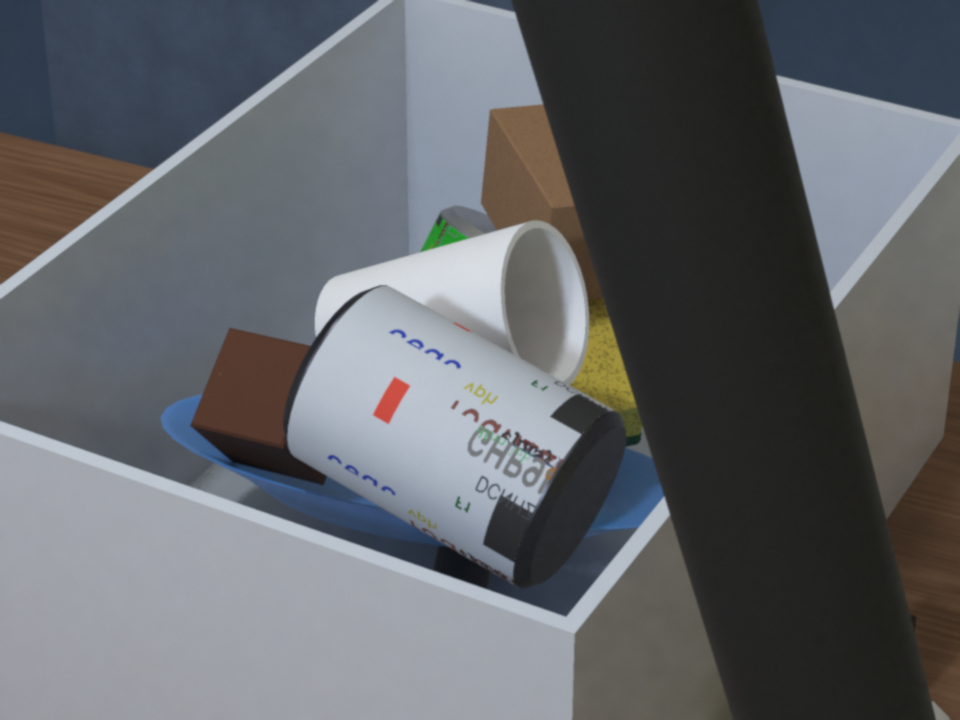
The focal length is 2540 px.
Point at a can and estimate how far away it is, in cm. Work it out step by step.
Location: (453, 434)
Edges: (309, 348), (596, 516)
Apparent size = √((596 − 309)² + (516 − 348)²) = 333 px
Physical size ≈ 12.6 cm
Distance from the camera = focal length × physical size / apparent size = 2540 × 12.6 / 333 = 96.1 cm
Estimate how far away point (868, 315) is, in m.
1.049
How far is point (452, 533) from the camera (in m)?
0.921
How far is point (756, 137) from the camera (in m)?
0.584
